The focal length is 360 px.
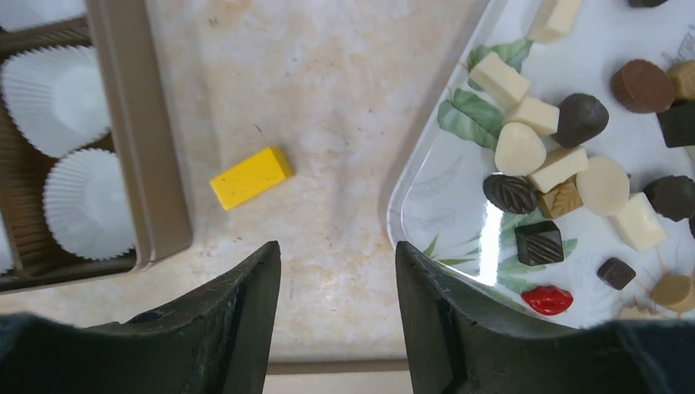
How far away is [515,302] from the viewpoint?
259mm

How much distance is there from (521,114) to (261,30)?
188 millimetres

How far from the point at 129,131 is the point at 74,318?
183 millimetres

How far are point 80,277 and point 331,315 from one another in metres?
0.17

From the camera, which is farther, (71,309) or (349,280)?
(71,309)

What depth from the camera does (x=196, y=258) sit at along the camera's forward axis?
27.9cm

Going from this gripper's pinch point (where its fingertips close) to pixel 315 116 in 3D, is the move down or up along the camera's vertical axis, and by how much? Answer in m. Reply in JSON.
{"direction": "up", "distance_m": 0.081}

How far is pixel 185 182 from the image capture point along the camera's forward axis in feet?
0.90

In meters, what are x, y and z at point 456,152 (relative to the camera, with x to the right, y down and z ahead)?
(0.077, -0.033, 0.250)

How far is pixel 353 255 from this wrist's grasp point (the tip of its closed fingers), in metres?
0.12

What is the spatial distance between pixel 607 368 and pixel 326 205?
23.5 centimetres

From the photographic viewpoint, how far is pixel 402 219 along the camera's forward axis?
25.9 centimetres

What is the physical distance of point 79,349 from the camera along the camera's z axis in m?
0.04

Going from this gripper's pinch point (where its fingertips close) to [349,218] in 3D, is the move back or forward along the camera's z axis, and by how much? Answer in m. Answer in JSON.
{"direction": "forward", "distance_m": 0.117}

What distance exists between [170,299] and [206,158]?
0.12 m

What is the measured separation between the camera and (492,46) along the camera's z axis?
0.24m

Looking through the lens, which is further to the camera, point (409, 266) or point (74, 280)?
point (74, 280)

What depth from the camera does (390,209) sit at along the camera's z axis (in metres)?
0.26

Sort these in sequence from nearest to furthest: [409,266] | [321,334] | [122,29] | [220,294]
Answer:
1. [220,294]
2. [409,266]
3. [122,29]
4. [321,334]

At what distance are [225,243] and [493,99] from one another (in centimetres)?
22.3

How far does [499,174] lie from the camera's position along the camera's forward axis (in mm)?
242

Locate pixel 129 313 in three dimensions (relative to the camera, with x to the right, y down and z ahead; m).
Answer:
(-0.180, 0.093, 0.289)

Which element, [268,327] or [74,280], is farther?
[74,280]

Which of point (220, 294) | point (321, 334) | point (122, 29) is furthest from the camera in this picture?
point (321, 334)

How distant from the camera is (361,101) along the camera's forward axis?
0.26 metres

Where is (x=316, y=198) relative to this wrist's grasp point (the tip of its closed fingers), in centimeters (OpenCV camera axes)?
(-1.9, -2.1, 11.8)

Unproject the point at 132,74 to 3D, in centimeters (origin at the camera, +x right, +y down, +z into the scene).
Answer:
(-14.2, -8.3, 23.2)
